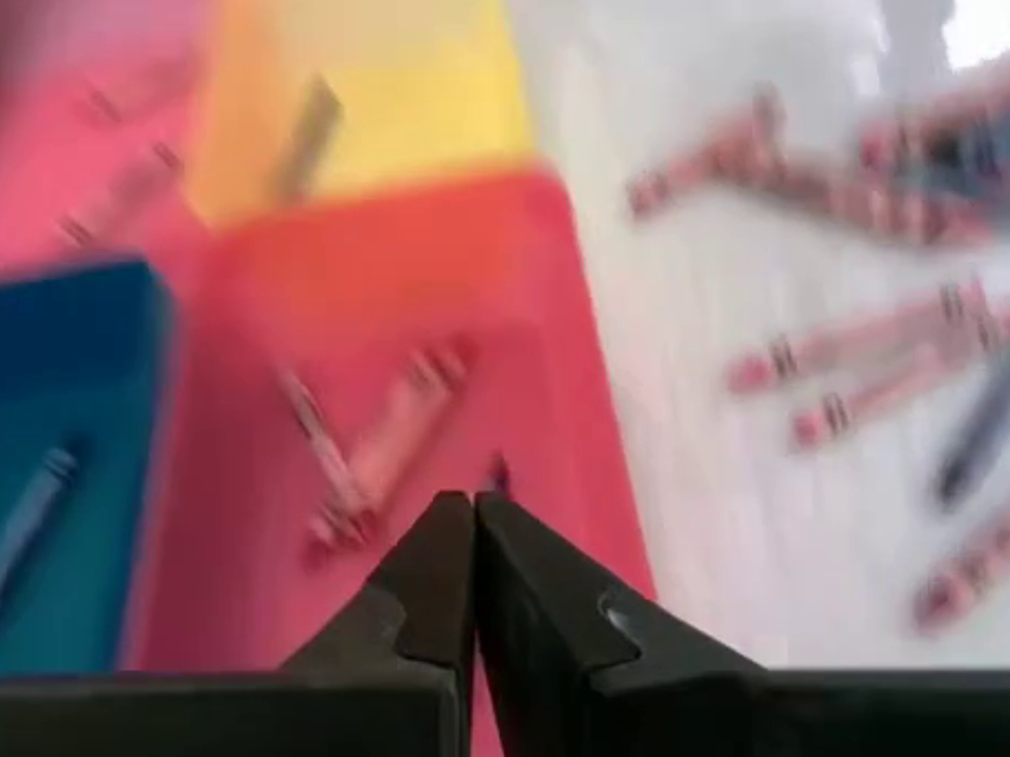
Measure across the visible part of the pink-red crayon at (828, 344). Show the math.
Actual span ≈ 9.1 cm
Opposite edges: (729, 377), (984, 295)
Span in pixels = √((984 − 729)² + (377 − 295)²) = 268 px
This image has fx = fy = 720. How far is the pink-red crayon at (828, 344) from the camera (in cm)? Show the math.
Distance from the camera = focal length × actual span ÷ span in pixels = 720 × 9.1 ÷ 268 = 24.4 cm
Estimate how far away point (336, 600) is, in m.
0.24
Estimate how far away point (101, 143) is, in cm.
39.4
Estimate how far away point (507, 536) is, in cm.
8.8
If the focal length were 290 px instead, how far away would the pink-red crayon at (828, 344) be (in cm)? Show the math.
Distance from the camera = focal length × actual span ÷ span in pixels = 290 × 9.1 ÷ 268 = 9.8 cm
